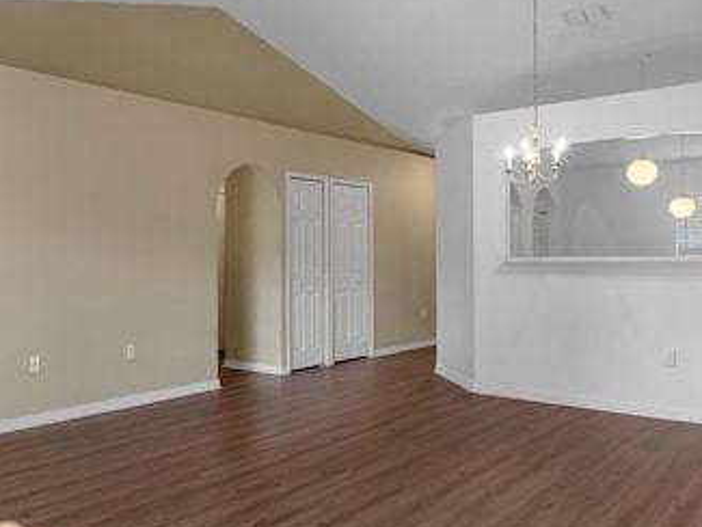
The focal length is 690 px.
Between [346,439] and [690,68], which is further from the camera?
[690,68]

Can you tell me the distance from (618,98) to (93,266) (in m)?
4.36

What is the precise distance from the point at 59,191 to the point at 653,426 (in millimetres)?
4713

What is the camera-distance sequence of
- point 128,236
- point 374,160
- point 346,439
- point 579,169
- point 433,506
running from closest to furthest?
point 433,506, point 346,439, point 128,236, point 374,160, point 579,169

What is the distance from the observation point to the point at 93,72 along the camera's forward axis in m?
5.37

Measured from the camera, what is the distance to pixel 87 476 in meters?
3.83

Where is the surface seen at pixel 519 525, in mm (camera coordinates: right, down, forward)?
(750, 1190, 3269)

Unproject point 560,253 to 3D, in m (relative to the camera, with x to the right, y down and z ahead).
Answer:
(3.10, -0.15, 10.84)

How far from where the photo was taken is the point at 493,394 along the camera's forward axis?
6.25m

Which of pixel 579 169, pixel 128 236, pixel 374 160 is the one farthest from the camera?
pixel 579 169

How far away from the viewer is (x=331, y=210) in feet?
26.0

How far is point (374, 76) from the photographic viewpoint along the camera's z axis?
282 inches

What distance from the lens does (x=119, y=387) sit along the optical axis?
563cm

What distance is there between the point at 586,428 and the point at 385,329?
3898 millimetres

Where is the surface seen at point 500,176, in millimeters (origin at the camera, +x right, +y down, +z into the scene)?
(1265, -761, 6178)

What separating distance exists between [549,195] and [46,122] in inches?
308

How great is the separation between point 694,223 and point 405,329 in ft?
13.6

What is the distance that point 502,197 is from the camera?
244 inches

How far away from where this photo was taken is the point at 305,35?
641 centimetres

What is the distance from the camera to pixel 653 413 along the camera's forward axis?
5520 millimetres

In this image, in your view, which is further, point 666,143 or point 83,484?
point 666,143

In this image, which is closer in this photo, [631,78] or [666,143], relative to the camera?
[631,78]

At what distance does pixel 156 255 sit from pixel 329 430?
2.23m
